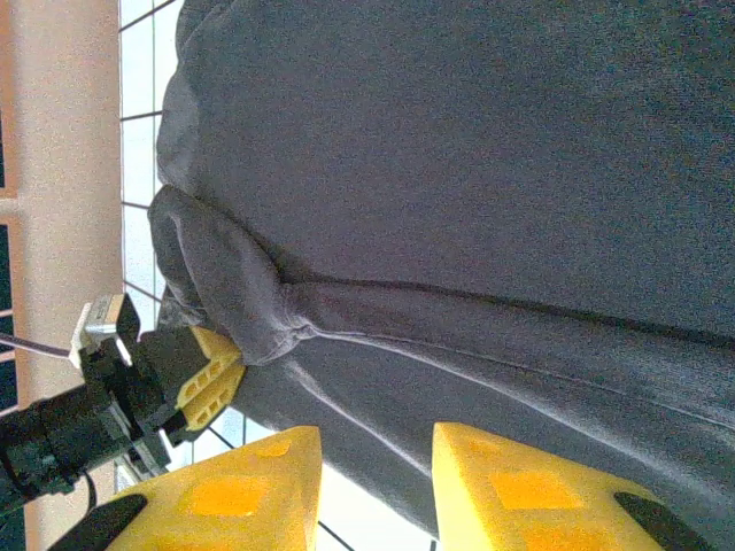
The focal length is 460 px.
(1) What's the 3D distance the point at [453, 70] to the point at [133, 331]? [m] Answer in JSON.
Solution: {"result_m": 0.298}
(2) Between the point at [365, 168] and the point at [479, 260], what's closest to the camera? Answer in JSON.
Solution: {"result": "point at [479, 260]"}
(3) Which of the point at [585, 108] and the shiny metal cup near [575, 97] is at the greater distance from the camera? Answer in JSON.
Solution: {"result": null}
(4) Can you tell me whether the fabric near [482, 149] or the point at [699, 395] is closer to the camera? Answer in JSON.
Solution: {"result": "point at [699, 395]"}
